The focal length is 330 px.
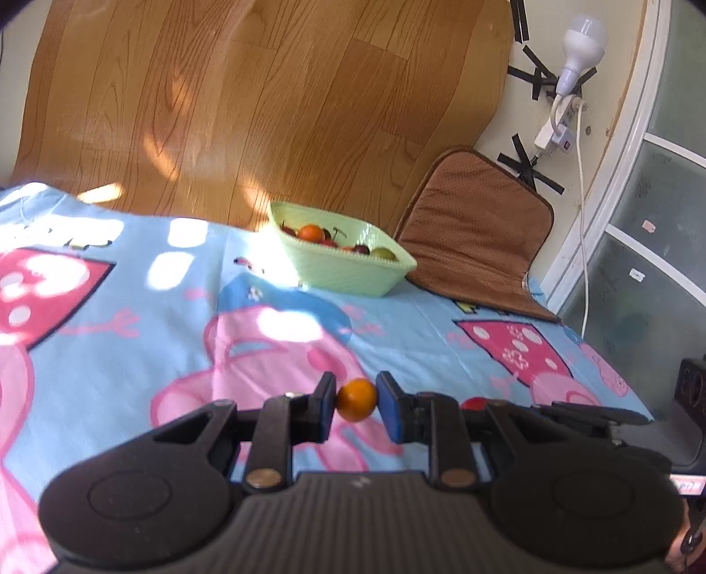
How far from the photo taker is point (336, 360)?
26.8 centimetres

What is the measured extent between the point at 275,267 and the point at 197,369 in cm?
19.0

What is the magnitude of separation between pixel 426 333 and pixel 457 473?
1.005 ft

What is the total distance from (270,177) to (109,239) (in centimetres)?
25.6

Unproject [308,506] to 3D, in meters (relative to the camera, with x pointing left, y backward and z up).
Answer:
(0.009, -0.050, -0.036)

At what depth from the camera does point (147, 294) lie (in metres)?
0.241

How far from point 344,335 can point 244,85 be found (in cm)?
36.2

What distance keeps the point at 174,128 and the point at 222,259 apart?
0.233 metres

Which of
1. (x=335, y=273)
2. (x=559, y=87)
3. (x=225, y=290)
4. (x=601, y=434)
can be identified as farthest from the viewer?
(x=559, y=87)

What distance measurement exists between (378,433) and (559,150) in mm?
698

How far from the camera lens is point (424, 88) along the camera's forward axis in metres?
0.412

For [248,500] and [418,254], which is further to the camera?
[418,254]

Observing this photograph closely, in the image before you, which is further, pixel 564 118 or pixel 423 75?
pixel 564 118

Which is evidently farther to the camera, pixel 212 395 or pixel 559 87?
pixel 559 87

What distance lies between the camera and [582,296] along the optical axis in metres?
0.701

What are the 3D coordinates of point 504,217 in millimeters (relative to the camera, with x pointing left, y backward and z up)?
(-289, -604, 174)

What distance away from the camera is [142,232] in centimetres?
32.6

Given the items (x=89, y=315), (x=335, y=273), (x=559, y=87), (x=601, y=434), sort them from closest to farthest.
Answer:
1. (x=601, y=434)
2. (x=89, y=315)
3. (x=335, y=273)
4. (x=559, y=87)

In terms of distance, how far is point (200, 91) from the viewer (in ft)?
1.130

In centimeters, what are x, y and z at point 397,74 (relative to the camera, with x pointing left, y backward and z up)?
(-5.3, -39.1, 33.1)

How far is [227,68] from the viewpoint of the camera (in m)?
0.336

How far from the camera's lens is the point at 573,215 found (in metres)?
0.697

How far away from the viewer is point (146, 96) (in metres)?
0.320
